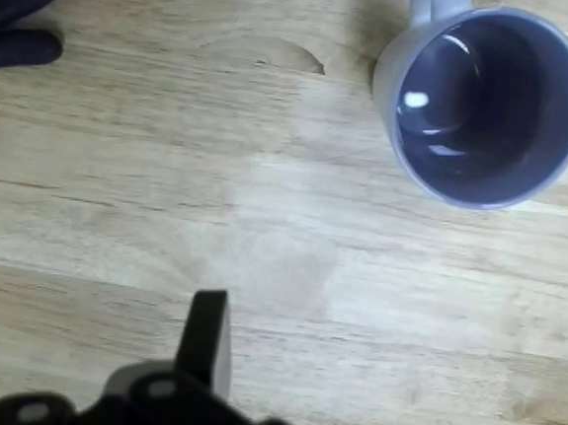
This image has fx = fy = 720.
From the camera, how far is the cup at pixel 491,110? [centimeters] Maybe 40.4 centimeters.
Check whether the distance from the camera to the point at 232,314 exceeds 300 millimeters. yes
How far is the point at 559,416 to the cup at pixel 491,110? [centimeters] Roughly 22.6 centimeters in a straight line.
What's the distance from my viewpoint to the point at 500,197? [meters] I'd say 0.317 meters.
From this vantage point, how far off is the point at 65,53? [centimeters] About 42.3 centimeters from the camera.
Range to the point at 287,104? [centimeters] It's 43.1 centimeters away.
